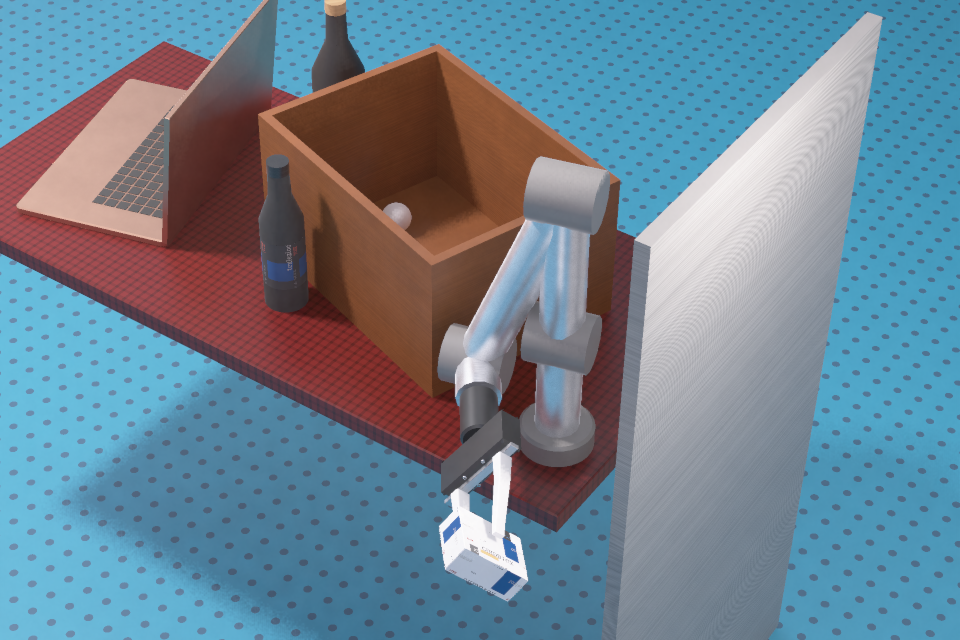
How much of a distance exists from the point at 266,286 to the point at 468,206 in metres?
0.355

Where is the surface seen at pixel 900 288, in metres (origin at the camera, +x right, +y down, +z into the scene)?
(0.807, -0.060, 3.695)

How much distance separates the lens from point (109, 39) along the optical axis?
4.332m

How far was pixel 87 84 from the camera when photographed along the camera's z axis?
165.08 inches

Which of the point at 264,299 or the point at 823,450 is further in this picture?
the point at 823,450

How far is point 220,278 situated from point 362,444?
2.469 feet

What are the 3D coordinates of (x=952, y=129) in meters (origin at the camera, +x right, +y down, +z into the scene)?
(1.008, -0.406, 4.104)

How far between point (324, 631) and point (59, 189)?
80.6cm

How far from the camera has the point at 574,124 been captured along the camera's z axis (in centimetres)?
410.0

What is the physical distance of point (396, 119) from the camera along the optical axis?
273.5cm

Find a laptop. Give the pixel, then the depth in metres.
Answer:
(130,144), 2.886 metres

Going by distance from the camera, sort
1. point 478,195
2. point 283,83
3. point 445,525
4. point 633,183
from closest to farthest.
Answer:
point 445,525 → point 478,195 → point 633,183 → point 283,83

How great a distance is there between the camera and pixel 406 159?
279.2cm

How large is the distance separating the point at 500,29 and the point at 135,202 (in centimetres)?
176.9

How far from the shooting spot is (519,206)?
2690mm

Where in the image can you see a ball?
(398,214)

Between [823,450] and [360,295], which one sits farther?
[823,450]

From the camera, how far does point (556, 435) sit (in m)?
2.381

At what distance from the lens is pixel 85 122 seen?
2.950m
